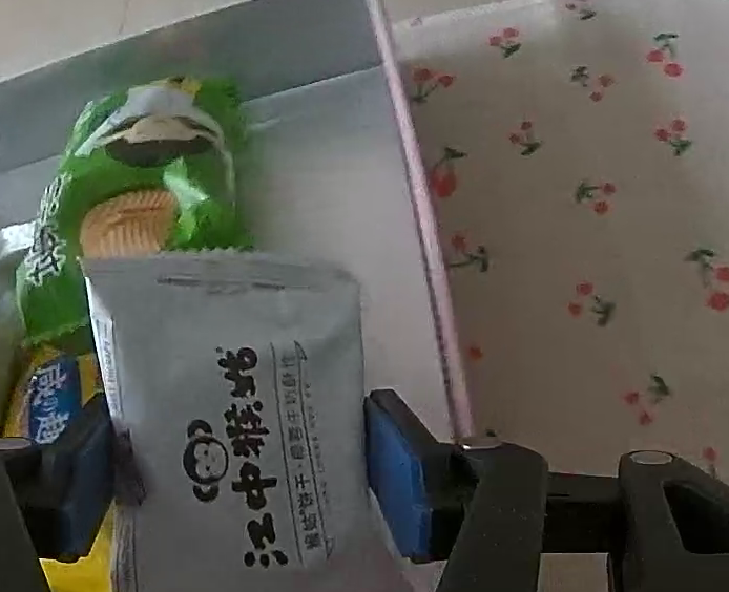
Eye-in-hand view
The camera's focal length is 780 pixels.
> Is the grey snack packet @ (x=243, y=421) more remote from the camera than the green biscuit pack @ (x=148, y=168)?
No
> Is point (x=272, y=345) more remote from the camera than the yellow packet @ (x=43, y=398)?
No
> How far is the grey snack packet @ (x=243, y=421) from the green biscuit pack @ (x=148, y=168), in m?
Roughly 0.092 m.
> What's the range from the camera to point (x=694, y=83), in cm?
Maybe 22.7 cm.
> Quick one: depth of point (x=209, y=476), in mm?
Looks like 117 mm.
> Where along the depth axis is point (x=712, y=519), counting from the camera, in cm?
Somewhere near 8.0 cm.
